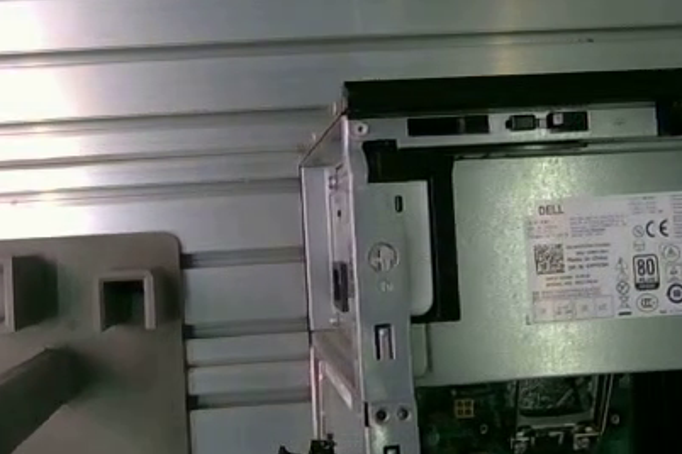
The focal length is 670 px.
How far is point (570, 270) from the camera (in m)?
0.23
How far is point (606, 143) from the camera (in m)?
0.23
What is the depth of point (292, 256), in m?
0.39
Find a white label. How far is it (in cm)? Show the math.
Location: (654, 253)
Opposite edges: (631, 195), (638, 316)
Apparent size = sqrt((638 - 631)**2 + (316 - 195)**2) = 121 px
Real size ~ 4.2 cm
Distance from the camera = focal length * real size / apparent size = 670 * 4.2 / 121 = 23.3 cm
